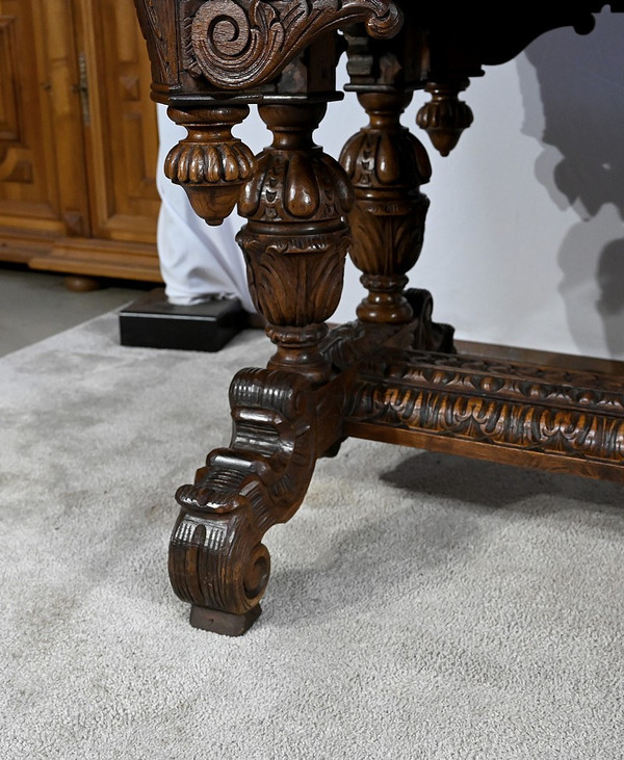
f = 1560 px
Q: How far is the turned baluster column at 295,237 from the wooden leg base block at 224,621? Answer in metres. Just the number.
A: 0.46
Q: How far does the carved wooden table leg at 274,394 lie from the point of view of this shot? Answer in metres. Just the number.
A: 1.90
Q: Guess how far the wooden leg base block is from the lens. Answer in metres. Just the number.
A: 1.80
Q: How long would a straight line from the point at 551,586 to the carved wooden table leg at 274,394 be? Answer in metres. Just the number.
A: 0.41
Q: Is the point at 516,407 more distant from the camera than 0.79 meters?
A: Yes.
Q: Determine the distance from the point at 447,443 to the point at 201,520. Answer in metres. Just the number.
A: 0.37
